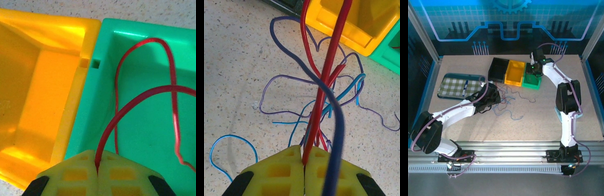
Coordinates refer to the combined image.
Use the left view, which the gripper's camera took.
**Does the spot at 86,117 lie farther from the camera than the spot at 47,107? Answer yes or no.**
no

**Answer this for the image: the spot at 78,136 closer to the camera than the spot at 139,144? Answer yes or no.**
yes

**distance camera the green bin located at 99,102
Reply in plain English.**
The distance between the lens and the green bin located at 99,102 is 0.125 m.

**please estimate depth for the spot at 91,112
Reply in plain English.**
The spot at 91,112 appears at a camera distance of 0.114 m.

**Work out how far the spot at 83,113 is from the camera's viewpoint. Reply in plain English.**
The spot at 83,113 is at a depth of 0.113 m.

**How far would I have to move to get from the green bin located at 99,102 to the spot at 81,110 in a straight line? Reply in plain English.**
A string stretched from the green bin located at 99,102 to the spot at 81,110 would measure 0.018 m.

